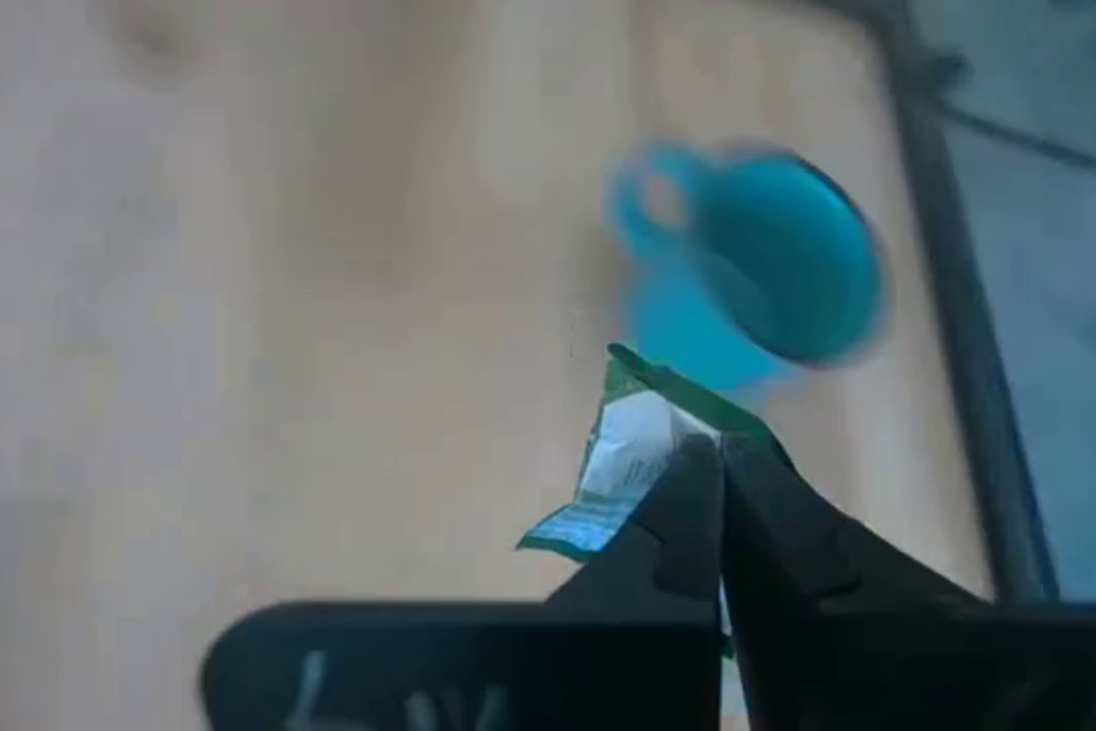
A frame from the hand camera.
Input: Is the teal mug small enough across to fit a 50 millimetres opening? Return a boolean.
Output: false
